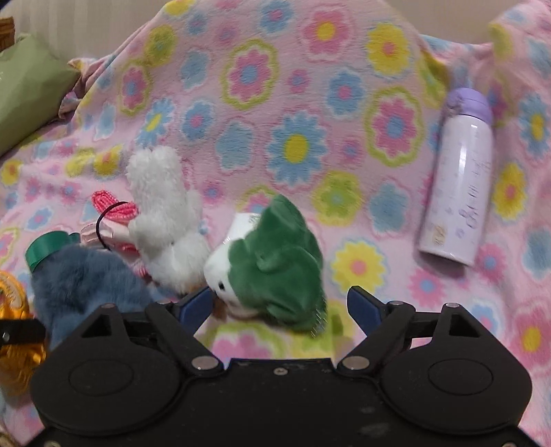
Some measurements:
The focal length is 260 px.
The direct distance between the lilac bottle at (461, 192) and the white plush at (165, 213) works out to 25.3cm.
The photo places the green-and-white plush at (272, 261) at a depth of 15.2cm.
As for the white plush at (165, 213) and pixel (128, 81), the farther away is pixel (128, 81).
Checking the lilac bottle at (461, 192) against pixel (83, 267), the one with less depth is pixel (83, 267).
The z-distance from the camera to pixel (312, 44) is 21.9cm.
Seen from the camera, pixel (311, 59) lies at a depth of 22.6cm.
